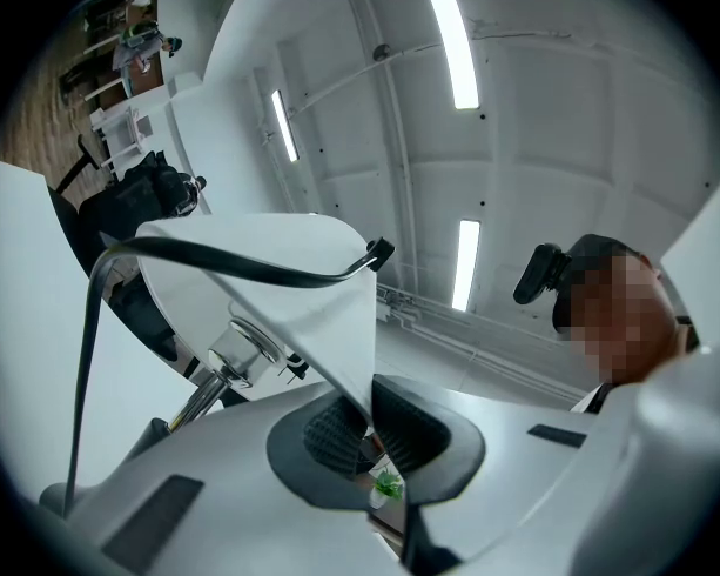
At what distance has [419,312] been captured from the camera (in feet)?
9.90

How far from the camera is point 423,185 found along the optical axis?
2144 mm

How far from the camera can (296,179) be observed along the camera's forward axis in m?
3.27

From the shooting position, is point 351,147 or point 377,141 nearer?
point 377,141

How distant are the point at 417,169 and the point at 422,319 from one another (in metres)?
2.45

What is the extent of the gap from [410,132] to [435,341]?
10.011ft

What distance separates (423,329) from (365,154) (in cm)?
290.8

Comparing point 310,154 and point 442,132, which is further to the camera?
point 310,154

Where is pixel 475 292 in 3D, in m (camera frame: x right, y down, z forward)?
(1.854, 0.072, 2.549)

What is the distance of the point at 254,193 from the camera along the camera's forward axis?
10.055ft

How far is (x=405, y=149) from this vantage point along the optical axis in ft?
6.09

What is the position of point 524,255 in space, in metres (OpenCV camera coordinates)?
(2.138, -0.416, 1.774)

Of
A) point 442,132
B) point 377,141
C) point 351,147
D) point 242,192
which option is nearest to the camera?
point 442,132

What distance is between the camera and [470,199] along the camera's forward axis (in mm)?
1870

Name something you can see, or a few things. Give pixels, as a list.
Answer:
- lampshade [324,295]

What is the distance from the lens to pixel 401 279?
3197 millimetres

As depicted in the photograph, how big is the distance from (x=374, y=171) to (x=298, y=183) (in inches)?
72.72

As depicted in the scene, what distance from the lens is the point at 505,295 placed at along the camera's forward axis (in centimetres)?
222.4
